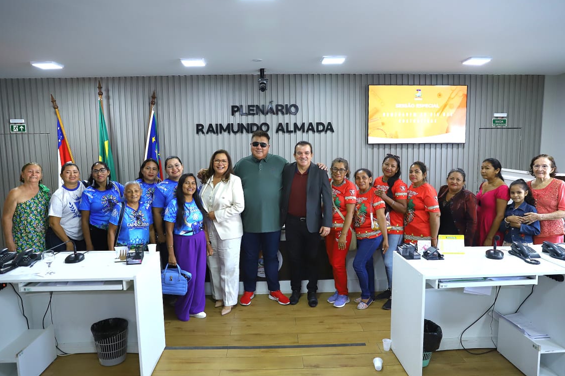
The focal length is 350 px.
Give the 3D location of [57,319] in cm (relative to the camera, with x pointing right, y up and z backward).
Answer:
(-178, -104, -272)

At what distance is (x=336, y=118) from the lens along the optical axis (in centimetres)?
589

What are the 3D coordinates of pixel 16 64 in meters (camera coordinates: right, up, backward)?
(-3.57, 1.66, -4.63)

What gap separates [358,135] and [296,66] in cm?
163

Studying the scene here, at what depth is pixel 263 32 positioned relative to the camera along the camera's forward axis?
3556 millimetres

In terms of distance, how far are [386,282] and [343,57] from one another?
2900mm

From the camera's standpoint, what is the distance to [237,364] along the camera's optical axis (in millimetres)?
2570

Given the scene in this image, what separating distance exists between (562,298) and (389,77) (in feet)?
14.3

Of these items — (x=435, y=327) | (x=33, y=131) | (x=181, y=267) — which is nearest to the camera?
(x=435, y=327)

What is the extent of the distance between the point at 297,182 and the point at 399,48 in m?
2.26

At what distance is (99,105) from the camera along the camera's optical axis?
5.60 m

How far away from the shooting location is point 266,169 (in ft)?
11.2

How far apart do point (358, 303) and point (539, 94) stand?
17.1 ft

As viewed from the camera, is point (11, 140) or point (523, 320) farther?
point (11, 140)

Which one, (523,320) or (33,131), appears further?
(33,131)

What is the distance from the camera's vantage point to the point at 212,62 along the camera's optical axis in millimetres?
4784

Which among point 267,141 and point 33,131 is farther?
point 33,131

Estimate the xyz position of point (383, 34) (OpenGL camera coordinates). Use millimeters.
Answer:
(1077, 1631, -3684)

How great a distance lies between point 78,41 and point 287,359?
150 inches

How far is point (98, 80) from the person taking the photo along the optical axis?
5.64 metres

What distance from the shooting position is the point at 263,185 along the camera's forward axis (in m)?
3.37

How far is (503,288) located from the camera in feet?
8.90

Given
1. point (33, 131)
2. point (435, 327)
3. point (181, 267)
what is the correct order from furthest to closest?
1. point (33, 131)
2. point (181, 267)
3. point (435, 327)
